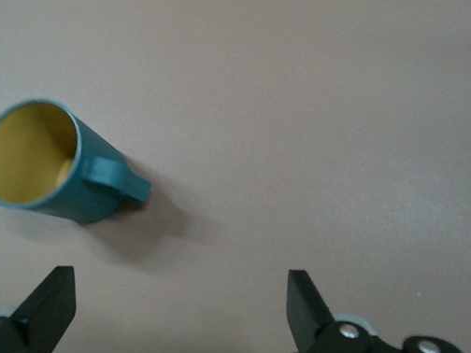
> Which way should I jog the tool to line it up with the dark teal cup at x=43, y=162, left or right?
left
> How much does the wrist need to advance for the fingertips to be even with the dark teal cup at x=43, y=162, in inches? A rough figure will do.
approx. 6in
